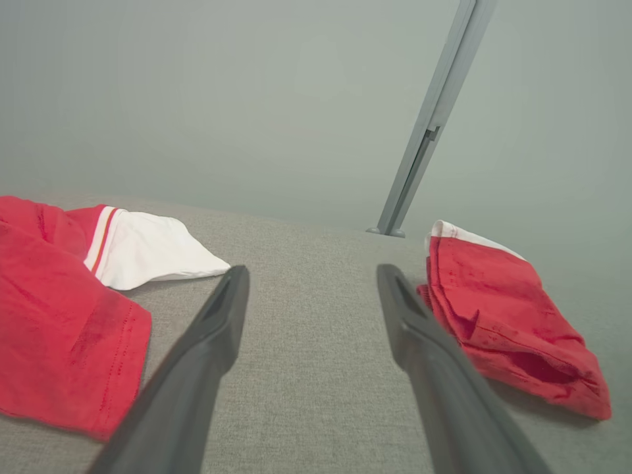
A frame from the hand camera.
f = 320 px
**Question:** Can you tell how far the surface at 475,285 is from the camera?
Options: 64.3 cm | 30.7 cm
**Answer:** 30.7 cm

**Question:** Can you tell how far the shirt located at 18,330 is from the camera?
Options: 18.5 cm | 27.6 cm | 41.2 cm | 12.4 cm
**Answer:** 18.5 cm

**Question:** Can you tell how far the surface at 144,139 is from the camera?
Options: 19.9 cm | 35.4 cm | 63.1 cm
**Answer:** 63.1 cm

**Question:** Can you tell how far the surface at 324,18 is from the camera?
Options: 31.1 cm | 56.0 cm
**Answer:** 56.0 cm

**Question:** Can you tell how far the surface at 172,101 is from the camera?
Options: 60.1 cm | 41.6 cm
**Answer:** 60.1 cm

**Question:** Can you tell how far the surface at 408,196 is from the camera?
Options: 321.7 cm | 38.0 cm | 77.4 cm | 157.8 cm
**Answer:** 77.4 cm

